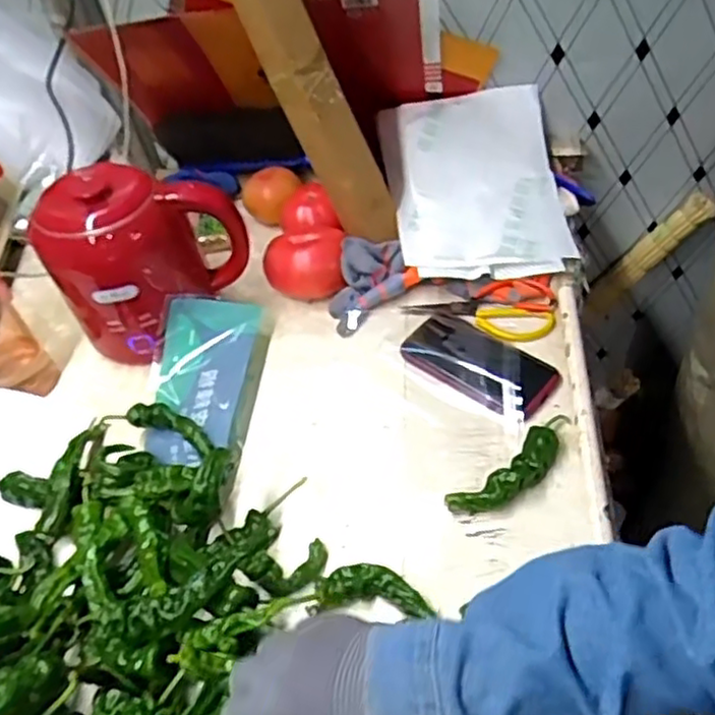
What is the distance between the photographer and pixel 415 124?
95.4 centimetres

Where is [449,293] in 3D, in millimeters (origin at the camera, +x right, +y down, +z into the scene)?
(115, -77, 834)

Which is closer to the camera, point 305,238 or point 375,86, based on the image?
point 305,238

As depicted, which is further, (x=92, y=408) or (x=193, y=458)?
(x=92, y=408)

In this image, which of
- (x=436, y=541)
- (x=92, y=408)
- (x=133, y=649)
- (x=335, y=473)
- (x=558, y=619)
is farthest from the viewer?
(x=92, y=408)

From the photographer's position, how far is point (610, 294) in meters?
1.171

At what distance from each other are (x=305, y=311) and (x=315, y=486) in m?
0.251

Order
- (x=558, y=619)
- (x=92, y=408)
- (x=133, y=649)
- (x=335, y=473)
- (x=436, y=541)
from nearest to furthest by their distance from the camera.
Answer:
1. (x=558, y=619)
2. (x=133, y=649)
3. (x=436, y=541)
4. (x=335, y=473)
5. (x=92, y=408)

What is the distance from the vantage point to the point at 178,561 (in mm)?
619

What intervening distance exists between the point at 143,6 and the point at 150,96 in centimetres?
11.7

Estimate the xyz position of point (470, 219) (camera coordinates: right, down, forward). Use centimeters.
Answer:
(14.6, -17.3, 86.5)

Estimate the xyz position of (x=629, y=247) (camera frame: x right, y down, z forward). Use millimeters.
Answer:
(453, -181, 1104)

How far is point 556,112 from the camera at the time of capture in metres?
0.963

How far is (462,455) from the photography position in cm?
68.6

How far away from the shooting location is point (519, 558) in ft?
1.975

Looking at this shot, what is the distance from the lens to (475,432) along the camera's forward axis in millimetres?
691

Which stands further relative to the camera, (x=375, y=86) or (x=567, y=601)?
(x=375, y=86)

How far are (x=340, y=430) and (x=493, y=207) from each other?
1.182 feet

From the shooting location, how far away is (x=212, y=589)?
0.561 metres

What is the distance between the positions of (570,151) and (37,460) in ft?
2.517

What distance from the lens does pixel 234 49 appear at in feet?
2.965

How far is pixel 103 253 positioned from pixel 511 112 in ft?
1.844

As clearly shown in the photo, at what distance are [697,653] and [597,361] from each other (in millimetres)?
1023
